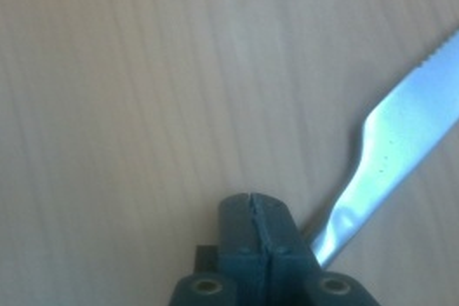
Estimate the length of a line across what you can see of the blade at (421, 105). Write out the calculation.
True size ≈ 2.2 cm
Opposite edges: (397, 84), (448, 129)
Apparent size = sqrt((448 - 397)^2 + (129 - 84)^2) = 68 px
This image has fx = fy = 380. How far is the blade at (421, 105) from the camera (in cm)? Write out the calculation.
Distance from the camera = focal length * true size / apparent size = 380 * 2.2 / 68 = 12.3 cm
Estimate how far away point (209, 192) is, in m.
0.12
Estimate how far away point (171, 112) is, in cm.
11.5
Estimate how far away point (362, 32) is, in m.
0.12
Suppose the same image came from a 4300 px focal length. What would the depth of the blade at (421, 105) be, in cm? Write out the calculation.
Distance from the camera = focal length * true size / apparent size = 4300 * 2.2 / 68 = 139.1 cm
